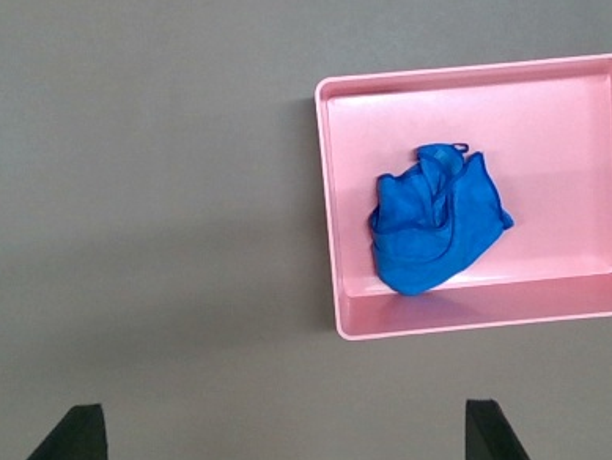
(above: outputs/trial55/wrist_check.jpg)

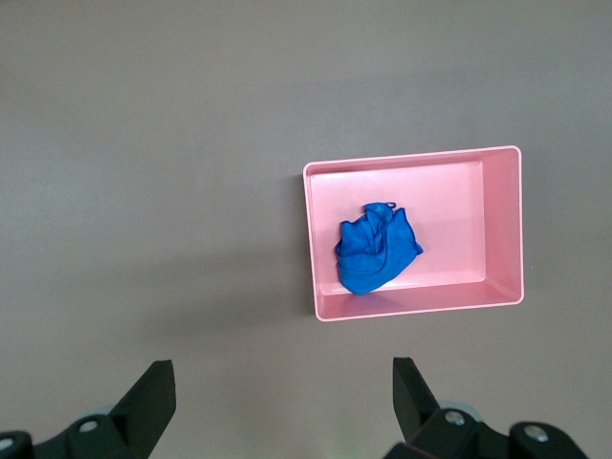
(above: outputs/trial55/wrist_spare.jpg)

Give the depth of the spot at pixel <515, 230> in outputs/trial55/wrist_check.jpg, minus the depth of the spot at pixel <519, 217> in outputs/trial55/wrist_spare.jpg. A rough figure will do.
9 cm
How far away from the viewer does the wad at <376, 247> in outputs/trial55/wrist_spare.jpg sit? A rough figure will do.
63 cm
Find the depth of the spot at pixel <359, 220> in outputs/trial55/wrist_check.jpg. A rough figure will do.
65 cm
